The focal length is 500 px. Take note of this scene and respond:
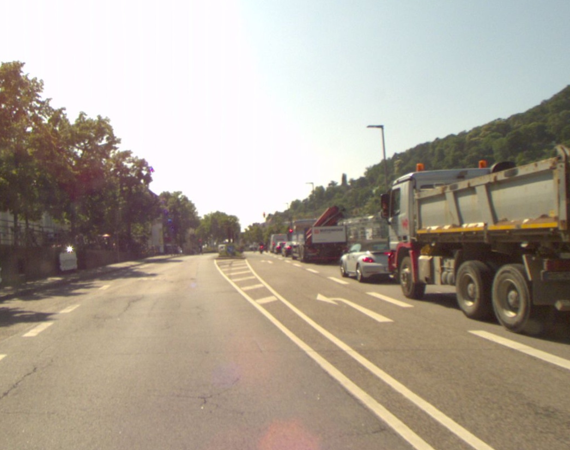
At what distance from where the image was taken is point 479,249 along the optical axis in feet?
31.7

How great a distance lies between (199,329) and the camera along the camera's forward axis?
30.9ft

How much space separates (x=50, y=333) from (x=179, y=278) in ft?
41.3

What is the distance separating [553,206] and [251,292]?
32.9 feet

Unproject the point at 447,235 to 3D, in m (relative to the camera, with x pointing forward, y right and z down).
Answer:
(10.76, 3.02, 0.21)

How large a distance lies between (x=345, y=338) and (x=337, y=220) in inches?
882

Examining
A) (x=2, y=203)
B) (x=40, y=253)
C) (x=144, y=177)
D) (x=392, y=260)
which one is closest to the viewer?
(x=392, y=260)

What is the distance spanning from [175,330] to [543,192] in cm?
619

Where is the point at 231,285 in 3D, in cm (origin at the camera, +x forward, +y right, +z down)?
(1854, -217, 226)

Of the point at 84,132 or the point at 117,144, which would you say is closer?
the point at 84,132

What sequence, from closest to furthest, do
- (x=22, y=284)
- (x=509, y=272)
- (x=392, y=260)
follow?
1. (x=509, y=272)
2. (x=392, y=260)
3. (x=22, y=284)

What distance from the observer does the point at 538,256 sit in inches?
325

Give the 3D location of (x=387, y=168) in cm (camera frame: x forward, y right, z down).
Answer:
(2749, 482, -290)

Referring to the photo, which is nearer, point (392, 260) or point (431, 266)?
point (431, 266)

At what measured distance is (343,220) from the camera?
104 ft

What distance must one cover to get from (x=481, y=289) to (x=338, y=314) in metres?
3.10

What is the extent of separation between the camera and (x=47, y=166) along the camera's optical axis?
71.7 feet

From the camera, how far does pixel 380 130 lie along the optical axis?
2759 cm

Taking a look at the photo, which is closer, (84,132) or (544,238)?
(544,238)

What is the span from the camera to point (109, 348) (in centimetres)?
751

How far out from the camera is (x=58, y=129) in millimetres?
27381

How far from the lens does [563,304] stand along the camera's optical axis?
313 inches

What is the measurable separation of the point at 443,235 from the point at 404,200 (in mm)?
2344
